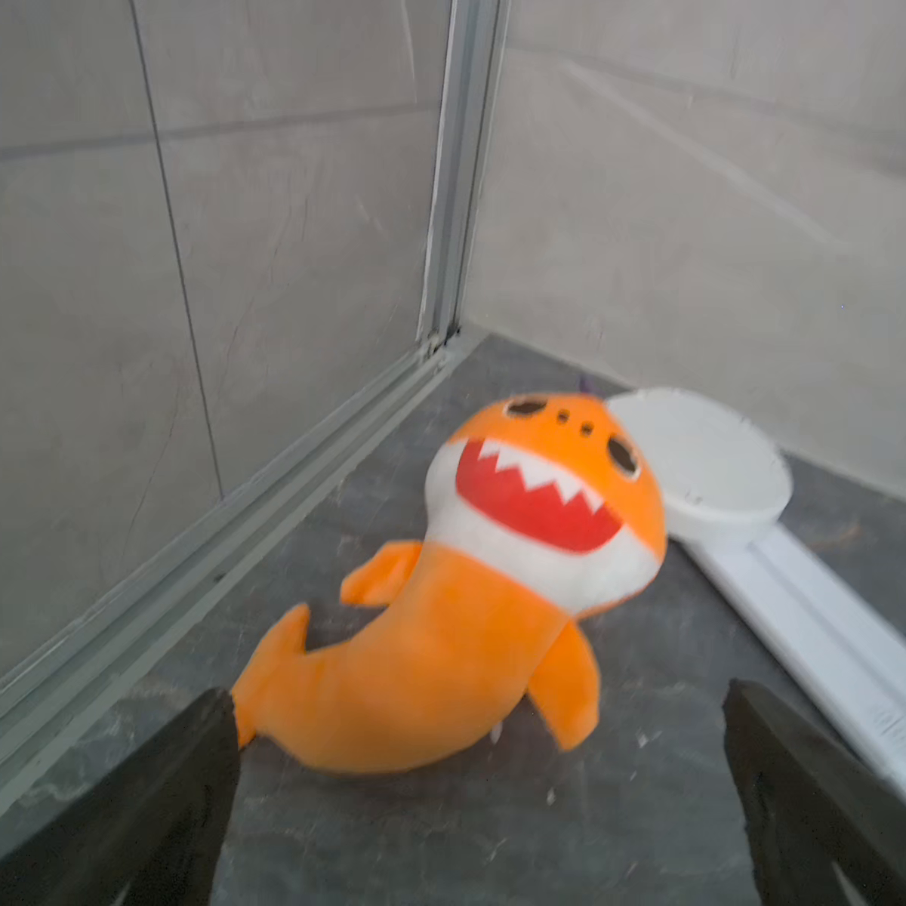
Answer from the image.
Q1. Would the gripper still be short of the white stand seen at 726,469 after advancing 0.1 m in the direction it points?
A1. yes

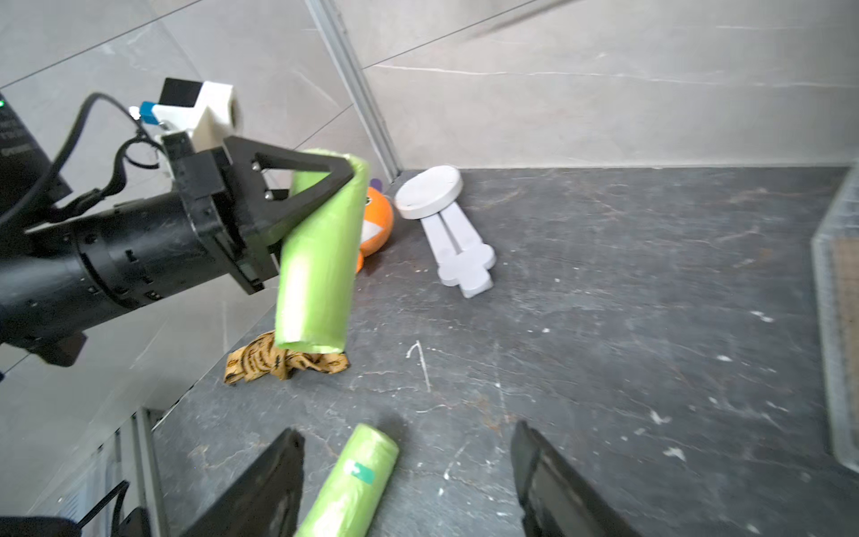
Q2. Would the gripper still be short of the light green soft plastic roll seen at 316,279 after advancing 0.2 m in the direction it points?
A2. no

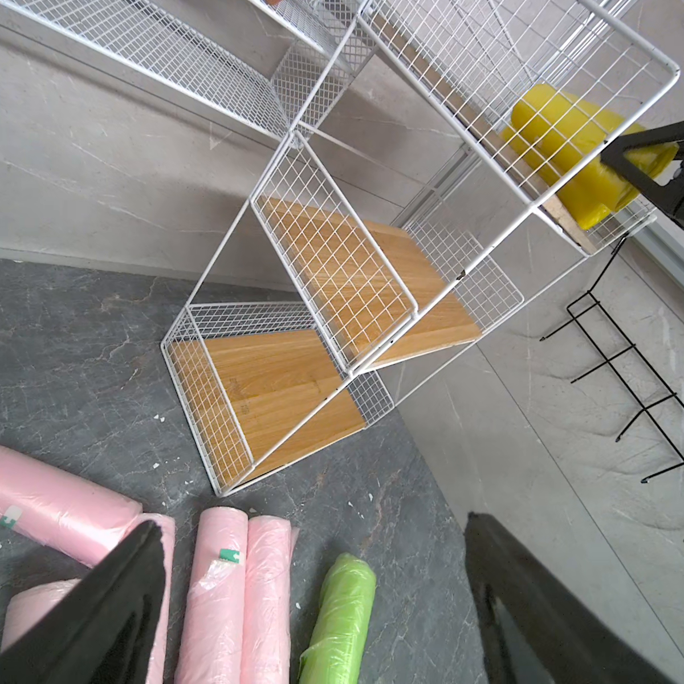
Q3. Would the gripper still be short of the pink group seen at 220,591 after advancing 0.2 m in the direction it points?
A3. no

